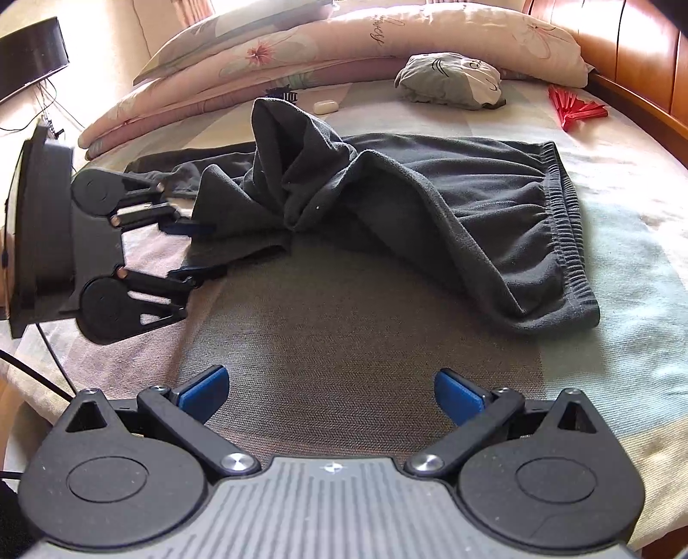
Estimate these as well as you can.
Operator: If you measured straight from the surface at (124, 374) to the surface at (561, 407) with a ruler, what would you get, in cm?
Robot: About 28.0cm apart.
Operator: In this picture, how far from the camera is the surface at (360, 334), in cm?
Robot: Close to 20.3cm.
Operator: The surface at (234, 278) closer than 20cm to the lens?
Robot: no
